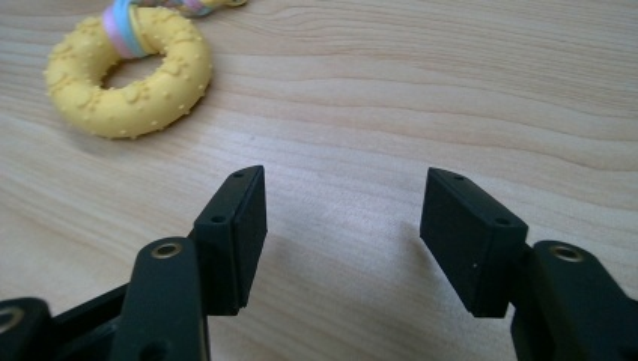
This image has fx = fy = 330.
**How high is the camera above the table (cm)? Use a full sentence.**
The lens's height over the table is 11.1 centimeters.

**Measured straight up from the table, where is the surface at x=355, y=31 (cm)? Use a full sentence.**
Relative to the table, the height of the surface at x=355, y=31 is 0.0 centimeters.

